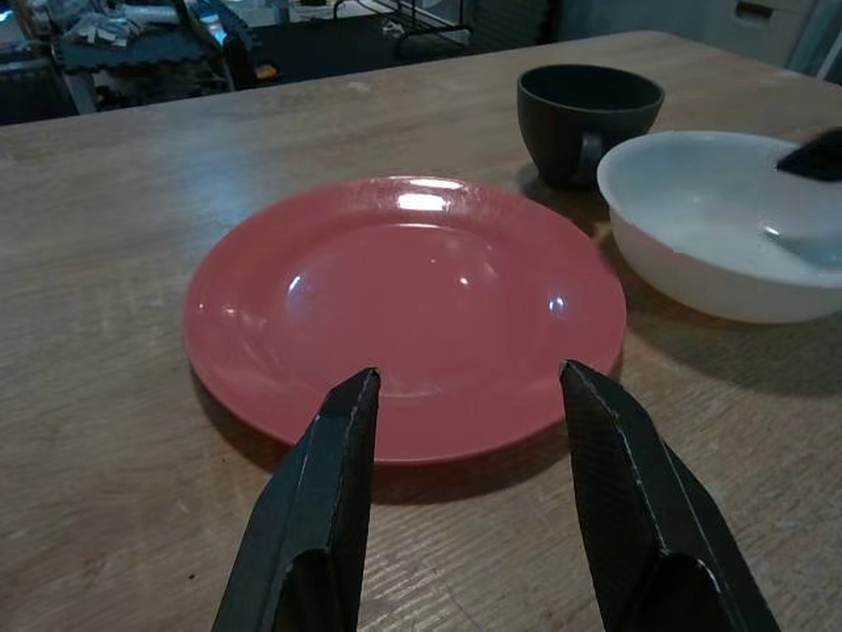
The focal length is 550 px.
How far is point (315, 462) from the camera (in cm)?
7.6
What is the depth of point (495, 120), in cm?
47.8
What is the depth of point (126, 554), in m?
0.177
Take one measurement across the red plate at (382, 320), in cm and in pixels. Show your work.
True size ≈ 20.1 cm
Edges: (184, 320), (624, 320)
Apparent size = 624 − 184 = 440 px
